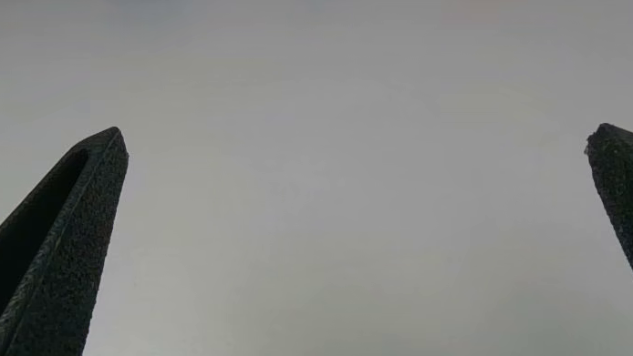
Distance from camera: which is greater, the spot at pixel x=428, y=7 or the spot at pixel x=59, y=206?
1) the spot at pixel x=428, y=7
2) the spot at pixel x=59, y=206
1)
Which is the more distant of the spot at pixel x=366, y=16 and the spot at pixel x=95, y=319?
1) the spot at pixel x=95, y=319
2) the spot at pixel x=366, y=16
2)
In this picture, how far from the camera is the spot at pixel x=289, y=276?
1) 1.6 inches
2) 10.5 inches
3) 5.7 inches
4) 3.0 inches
2)
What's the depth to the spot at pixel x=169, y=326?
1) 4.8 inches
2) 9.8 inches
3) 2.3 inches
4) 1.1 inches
2)
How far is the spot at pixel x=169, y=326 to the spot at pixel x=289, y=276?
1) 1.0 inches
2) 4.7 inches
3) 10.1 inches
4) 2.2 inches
4)
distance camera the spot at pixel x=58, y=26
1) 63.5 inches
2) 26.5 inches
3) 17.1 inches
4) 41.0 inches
3)
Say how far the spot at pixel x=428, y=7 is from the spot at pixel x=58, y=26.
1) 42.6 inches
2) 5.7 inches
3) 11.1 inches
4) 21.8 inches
3)
